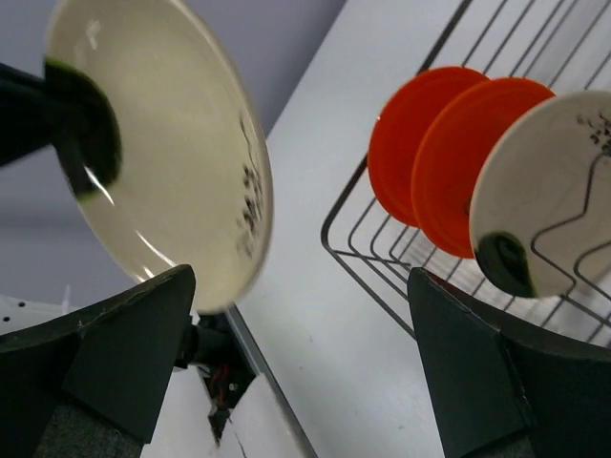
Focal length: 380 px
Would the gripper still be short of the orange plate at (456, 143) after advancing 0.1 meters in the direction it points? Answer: Yep
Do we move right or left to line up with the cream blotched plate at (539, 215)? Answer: Right, no doubt.
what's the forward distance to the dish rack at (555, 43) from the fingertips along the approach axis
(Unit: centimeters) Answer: It's 31.3 centimeters.
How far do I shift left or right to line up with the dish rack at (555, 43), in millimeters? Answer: From here, 254 millimeters right.
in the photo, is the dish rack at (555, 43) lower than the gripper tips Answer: Nope.
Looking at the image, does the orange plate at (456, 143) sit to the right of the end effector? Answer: Yep
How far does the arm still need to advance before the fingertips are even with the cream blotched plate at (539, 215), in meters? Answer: 0.091 meters along the approach axis.
